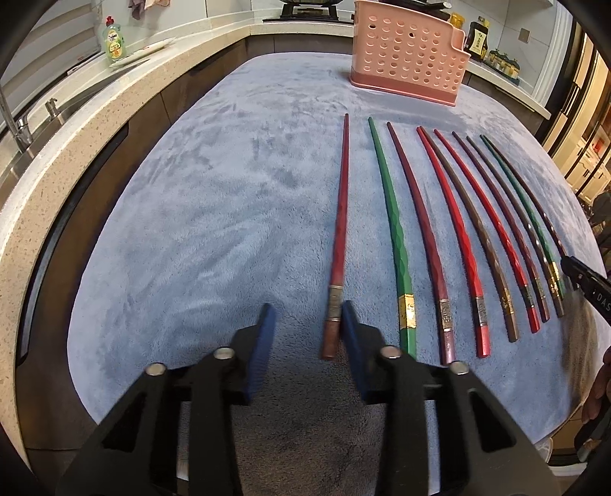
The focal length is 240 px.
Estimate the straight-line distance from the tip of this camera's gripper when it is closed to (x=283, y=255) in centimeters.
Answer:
3.4

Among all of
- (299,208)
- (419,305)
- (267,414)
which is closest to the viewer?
(267,414)

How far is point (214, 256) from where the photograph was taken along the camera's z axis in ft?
0.456

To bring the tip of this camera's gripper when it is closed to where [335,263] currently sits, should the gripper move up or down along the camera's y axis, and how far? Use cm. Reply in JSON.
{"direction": "up", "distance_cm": 2.5}

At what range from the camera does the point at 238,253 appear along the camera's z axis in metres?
0.140

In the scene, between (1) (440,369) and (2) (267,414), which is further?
(2) (267,414)

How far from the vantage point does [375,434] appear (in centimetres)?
8.8

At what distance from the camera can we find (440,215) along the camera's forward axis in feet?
0.522

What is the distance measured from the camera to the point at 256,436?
0.088 meters

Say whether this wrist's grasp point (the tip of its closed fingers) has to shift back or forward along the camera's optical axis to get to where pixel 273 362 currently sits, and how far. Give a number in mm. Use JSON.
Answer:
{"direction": "back", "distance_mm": 22}

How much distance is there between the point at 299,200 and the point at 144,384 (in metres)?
0.142

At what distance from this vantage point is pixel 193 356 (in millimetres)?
108

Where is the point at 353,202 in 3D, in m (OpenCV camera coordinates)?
(0.033, -0.032, 0.162)

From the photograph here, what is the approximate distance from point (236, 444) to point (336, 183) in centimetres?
18.2

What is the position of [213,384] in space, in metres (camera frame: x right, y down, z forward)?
(-0.029, 0.044, 0.061)

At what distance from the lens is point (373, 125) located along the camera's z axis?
0.714ft

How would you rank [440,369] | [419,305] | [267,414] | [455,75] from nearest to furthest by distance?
[440,369] < [267,414] < [419,305] < [455,75]

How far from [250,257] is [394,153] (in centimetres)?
15.8

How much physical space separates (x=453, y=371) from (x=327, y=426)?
0.069 m

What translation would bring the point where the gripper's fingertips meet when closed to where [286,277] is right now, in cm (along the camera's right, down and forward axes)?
(-1.1, -1.8, 0.2)

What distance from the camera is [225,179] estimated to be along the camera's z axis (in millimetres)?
173

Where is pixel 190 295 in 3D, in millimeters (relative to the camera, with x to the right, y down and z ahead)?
(-69, 28, 126)

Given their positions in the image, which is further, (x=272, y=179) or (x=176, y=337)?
(x=272, y=179)

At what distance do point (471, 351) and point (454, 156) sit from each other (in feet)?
0.631

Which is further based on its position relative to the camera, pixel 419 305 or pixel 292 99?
pixel 292 99

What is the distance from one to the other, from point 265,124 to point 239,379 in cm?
22.8

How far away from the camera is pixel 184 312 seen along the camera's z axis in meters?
0.120
